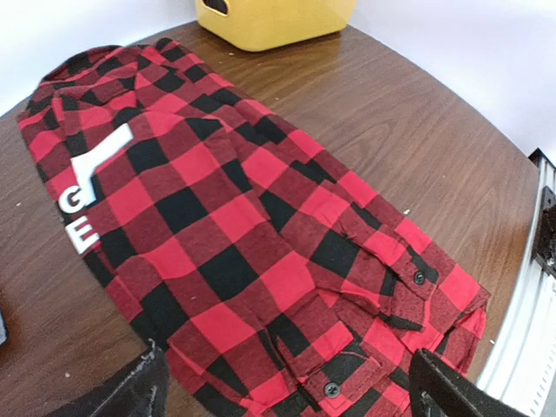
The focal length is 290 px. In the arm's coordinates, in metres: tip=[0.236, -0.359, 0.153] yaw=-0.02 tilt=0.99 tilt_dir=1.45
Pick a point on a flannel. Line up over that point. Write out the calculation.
Flannel: at (288, 293)
Where the gripper would land: (261, 373)
Offset right in the picture: about 0.020 m
Offset up in the picture: about 0.066 m
Picture right, in the arm's axes = (cos(yaw), sin(yaw)) = (cos(-0.02), sin(-0.02)) = (1.000, -0.020)
Picture up, in the arm's axes = (-sin(yaw), cos(yaw)) = (0.020, 1.000)
Move = offset right * picture right + offset up * picture up = 0.020 * (1.000, -0.020) + 0.066 * (0.020, 1.000) = (0.021, 0.066) m
Goal = tip + move = (0.236, -0.359) + (0.021, 0.066) = (0.257, -0.293) m
Distance to move = sqrt(0.021^2 + 0.066^2) = 0.069 m
Lined up already (within 0.02 m)? 0.069 >= 0.02, so no
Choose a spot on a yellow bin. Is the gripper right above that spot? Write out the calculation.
Yellow bin: at (254, 25)
Where the gripper would land: (261, 373)
Offset right in the picture: about -0.043 m
Offset up in the picture: about 0.431 m
Picture right, in the arm's axes = (cos(yaw), sin(yaw)) = (cos(-0.02), sin(-0.02)) = (1.000, -0.020)
Picture up, in the arm's axes = (-sin(yaw), cos(yaw)) = (0.020, 1.000)
Move = offset right * picture right + offset up * picture up = -0.043 * (1.000, -0.020) + 0.431 * (0.020, 1.000) = (-0.034, 0.432) m
Goal = tip + move = (0.236, -0.359) + (-0.034, 0.432) = (0.202, 0.073) m
Distance to move = sqrt((-0.034)^2 + 0.432^2) = 0.433 m
Lined up (within 0.02 m)? 0.433 >= 0.02, so no
